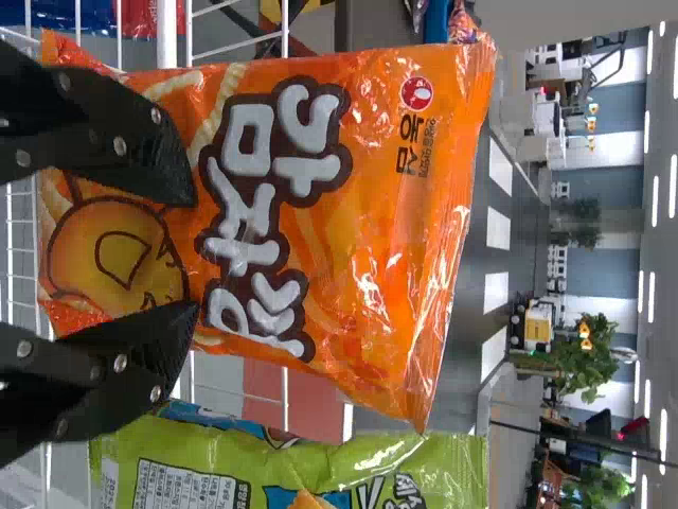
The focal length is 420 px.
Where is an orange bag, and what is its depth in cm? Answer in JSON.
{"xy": [339, 212], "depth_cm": 16.2}
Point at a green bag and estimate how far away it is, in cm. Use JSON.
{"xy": [318, 468], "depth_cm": 18.6}
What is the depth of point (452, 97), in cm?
16.2
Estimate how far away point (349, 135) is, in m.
0.162
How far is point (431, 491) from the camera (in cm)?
17.9
